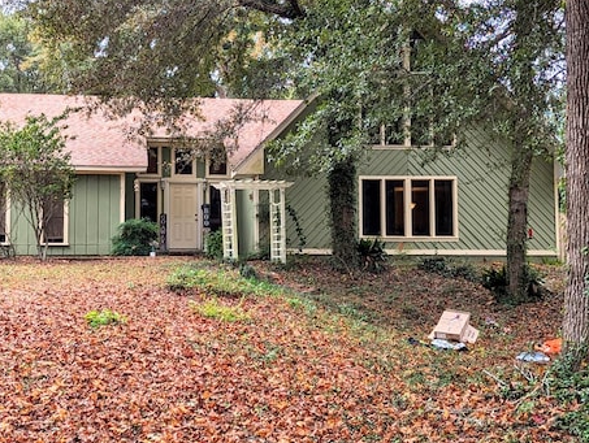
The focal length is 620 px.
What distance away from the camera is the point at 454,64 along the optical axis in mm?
7567

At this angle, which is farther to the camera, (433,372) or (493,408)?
(433,372)

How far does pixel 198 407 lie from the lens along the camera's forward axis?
4298mm

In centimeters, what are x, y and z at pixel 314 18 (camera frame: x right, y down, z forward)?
(28, -297, 906)

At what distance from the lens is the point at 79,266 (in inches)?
468

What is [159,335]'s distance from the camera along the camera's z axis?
577 centimetres

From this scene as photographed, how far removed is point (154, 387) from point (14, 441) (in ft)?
3.84

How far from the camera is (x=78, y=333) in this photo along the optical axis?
5.56 metres

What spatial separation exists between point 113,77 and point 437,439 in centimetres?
809

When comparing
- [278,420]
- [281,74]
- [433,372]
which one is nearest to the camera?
[278,420]

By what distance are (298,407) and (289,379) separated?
52cm

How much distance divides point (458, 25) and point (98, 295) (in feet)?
18.4

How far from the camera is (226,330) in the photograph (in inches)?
245

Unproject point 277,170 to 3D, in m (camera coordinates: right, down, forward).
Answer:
(-0.38, -1.13, 13.84)

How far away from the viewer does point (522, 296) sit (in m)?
10.1

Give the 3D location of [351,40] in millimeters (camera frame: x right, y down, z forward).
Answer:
(696, -2210, 7597)

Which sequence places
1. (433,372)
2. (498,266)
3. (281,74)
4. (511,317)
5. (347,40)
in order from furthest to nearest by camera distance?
(498,266), (281,74), (511,317), (347,40), (433,372)

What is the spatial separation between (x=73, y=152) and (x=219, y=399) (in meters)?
11.9

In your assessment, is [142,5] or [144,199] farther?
[144,199]

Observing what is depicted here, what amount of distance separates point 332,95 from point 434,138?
161 centimetres

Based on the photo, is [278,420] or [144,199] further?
[144,199]

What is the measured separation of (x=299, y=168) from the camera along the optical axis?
11.9m

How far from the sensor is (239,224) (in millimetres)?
15307
